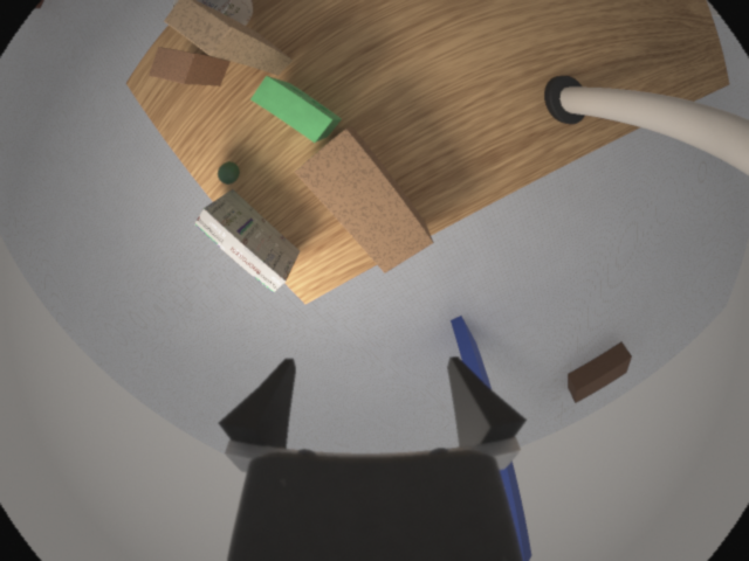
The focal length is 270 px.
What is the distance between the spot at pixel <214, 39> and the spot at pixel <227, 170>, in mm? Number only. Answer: 247
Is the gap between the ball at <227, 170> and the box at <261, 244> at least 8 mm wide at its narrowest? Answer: yep
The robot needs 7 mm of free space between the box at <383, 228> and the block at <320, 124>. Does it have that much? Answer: yep
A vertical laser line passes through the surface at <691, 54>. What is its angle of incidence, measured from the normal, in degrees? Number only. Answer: 0
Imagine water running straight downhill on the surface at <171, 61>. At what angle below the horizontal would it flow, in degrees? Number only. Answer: 0
